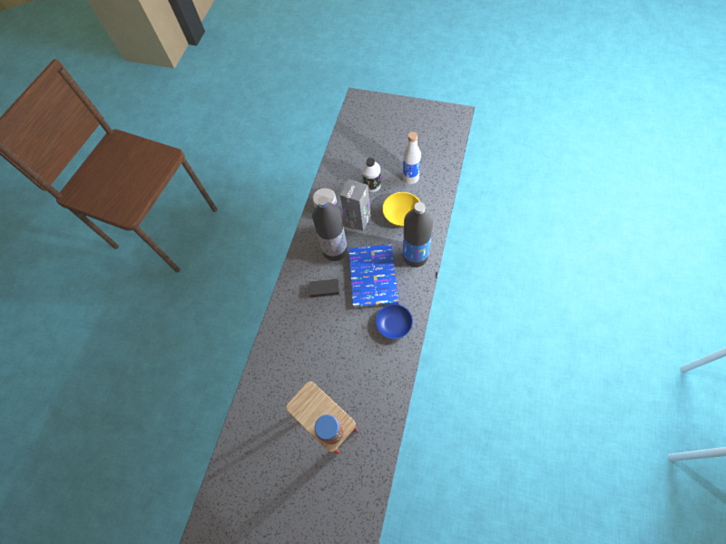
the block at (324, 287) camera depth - 1.6 meters
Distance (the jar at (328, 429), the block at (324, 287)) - 0.6 meters
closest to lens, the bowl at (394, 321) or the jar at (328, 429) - The jar
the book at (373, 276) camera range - 1.6 meters
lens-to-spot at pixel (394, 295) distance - 1.5 meters
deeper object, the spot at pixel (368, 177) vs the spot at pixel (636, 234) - The spot at pixel (636, 234)
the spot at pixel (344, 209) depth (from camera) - 1.6 meters
